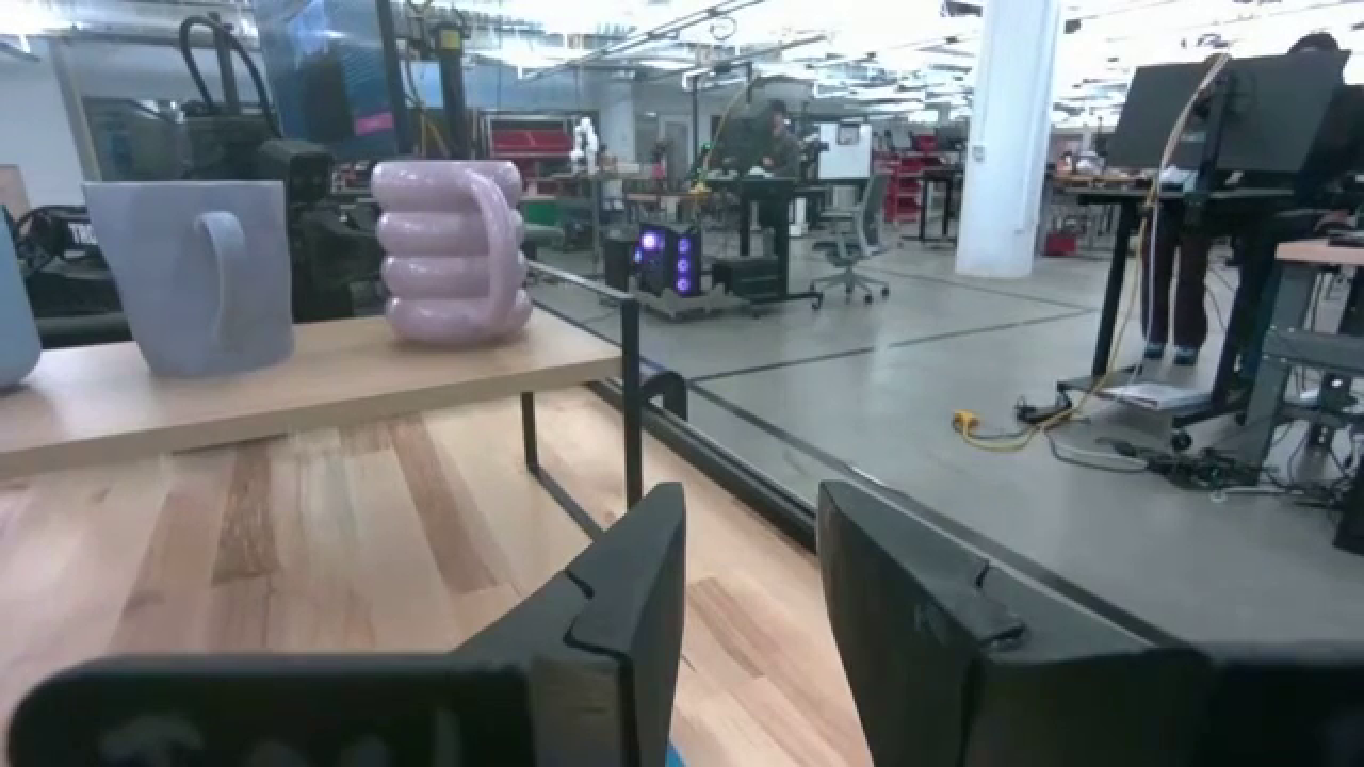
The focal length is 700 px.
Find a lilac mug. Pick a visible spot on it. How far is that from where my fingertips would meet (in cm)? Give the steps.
Where the fingertips would meet: pixel (752, 504), depth ≈ 10.9 cm
Lilac mug: pixel (452, 231), depth ≈ 38.7 cm
Forward = object depth - fingertip depth = 38.7 - 10.9 = 27.8 cm
Right of the fingertips ≈ -14.0 cm
Down from the fingertips ≈ -10.6 cm
Straight-line distance = √(forward² + right² + down²) = √(27.8² + (-14.0)² + (-10.6)²) = 32.9 cm
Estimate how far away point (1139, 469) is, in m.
2.577
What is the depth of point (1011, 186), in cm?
499.8
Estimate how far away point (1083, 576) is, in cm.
193.9
